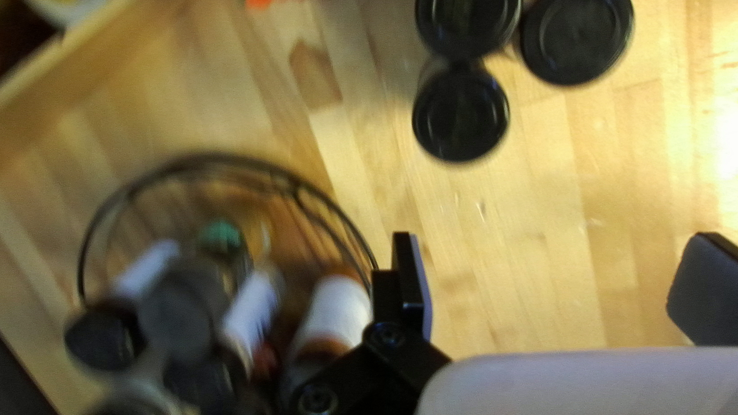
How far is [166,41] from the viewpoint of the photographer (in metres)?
0.32

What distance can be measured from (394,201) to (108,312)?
0.658 ft

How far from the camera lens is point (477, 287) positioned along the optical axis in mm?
368

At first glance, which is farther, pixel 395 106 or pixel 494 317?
pixel 494 317

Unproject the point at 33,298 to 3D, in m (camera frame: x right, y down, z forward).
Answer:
(-0.319, 0.087, 0.429)

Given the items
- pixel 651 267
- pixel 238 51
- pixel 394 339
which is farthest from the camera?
pixel 651 267

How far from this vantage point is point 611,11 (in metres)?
0.19

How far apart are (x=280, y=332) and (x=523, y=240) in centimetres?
19.5

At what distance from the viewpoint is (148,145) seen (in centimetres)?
35.5

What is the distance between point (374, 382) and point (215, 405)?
20.3 cm

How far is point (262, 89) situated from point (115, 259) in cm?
18.4

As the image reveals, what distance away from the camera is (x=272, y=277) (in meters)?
0.33

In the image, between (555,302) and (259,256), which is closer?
(259,256)

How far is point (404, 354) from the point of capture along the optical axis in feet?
0.33

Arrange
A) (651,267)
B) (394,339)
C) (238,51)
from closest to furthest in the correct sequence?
(394,339), (238,51), (651,267)

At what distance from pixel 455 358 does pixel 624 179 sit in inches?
7.60

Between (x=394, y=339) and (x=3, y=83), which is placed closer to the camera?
(x=394, y=339)

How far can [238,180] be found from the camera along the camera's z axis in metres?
0.33

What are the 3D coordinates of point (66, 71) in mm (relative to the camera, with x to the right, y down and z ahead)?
(-181, -82, 274)

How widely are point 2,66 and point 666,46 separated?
0.40 metres

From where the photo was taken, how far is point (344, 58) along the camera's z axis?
0.31m

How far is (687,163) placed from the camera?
1.031ft

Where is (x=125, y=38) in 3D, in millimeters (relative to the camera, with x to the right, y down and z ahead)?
(-154, -107, 292)
